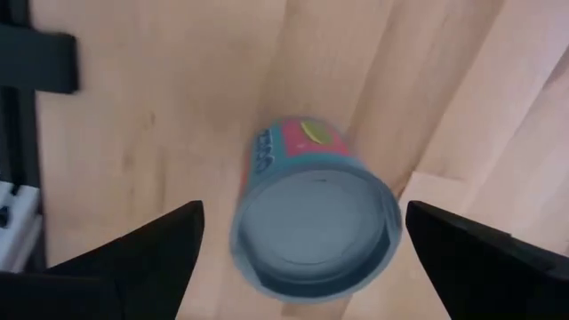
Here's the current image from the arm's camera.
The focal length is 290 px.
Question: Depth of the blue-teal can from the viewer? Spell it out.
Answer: eleven centimetres

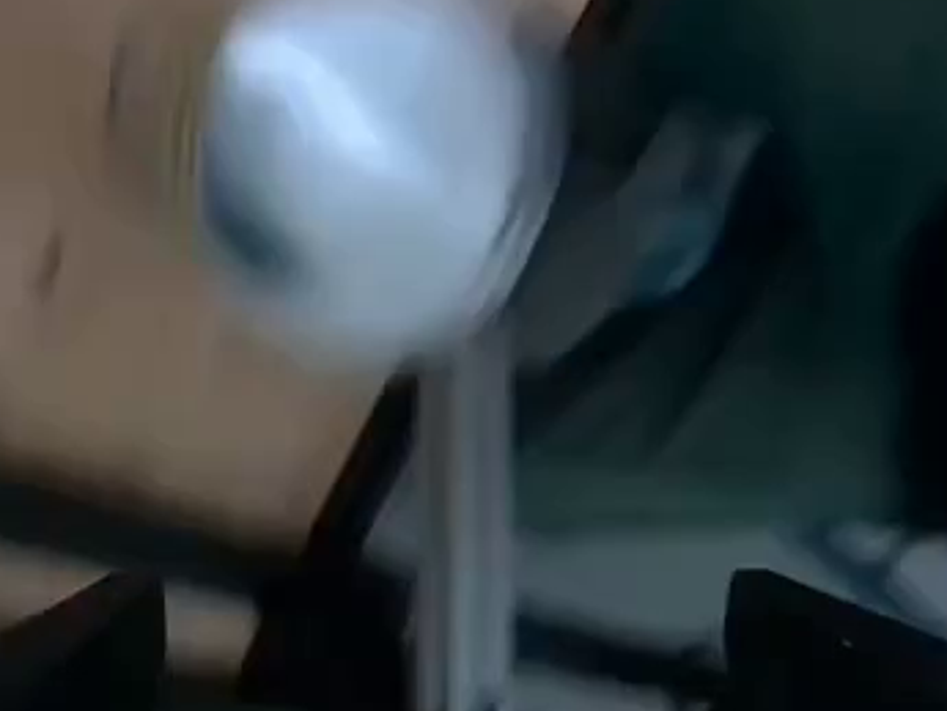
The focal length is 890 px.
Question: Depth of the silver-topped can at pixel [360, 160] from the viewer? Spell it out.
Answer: sixteen centimetres

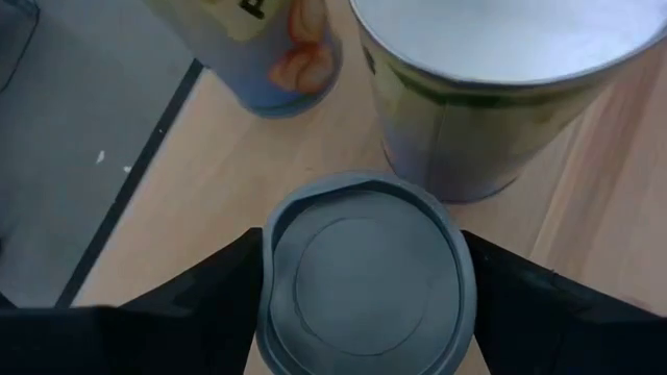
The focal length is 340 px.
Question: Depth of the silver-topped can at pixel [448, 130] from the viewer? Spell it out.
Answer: eight centimetres

